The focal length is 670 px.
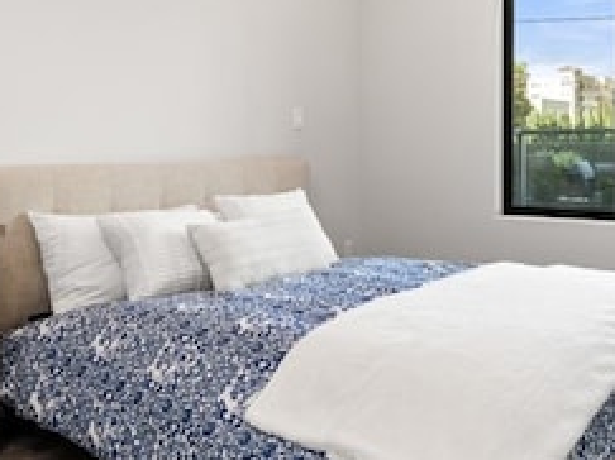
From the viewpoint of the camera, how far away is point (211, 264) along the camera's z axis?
2727 millimetres

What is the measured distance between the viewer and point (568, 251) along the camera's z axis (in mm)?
3438

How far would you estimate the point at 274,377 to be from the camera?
188 centimetres

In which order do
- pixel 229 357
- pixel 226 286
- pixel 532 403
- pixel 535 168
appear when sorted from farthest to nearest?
pixel 535 168
pixel 226 286
pixel 229 357
pixel 532 403

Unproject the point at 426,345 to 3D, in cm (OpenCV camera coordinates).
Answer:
(32, 30, 174)

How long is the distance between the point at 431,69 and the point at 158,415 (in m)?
2.64

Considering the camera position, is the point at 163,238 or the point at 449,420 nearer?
the point at 449,420

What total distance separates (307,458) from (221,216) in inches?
63.7

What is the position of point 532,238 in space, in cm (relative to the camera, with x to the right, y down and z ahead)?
(127, 5, 358)

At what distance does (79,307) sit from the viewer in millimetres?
2714

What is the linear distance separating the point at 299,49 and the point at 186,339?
89.5 inches

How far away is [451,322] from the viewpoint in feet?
6.15

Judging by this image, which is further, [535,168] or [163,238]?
[535,168]

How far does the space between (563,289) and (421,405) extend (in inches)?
33.6

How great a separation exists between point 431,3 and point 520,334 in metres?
2.75

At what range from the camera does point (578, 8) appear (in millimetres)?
3471

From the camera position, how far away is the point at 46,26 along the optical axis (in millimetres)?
3007

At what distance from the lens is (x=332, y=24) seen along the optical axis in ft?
13.6

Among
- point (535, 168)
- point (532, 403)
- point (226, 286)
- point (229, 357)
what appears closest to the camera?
point (532, 403)

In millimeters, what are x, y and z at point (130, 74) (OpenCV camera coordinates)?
(-766, -726, 3276)

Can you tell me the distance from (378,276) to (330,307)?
507mm

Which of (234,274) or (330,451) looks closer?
(330,451)

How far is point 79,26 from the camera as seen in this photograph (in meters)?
3.10
